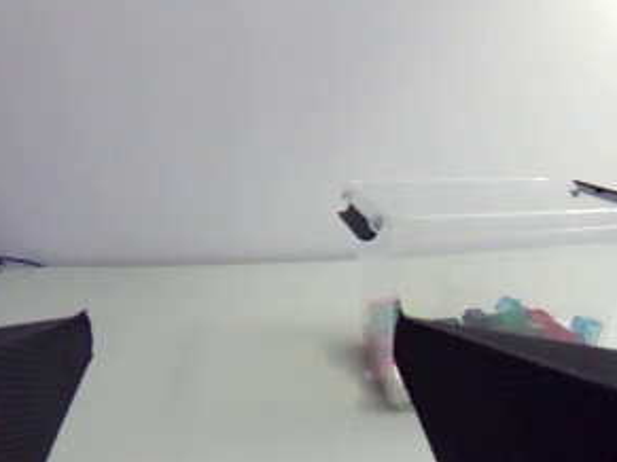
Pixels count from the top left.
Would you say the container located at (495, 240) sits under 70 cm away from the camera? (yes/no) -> yes
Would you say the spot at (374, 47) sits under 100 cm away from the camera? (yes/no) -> yes
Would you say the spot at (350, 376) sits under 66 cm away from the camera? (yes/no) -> yes
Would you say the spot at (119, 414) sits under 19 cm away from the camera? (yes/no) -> no
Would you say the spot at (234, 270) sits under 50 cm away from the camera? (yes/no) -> no
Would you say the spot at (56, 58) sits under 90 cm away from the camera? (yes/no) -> yes
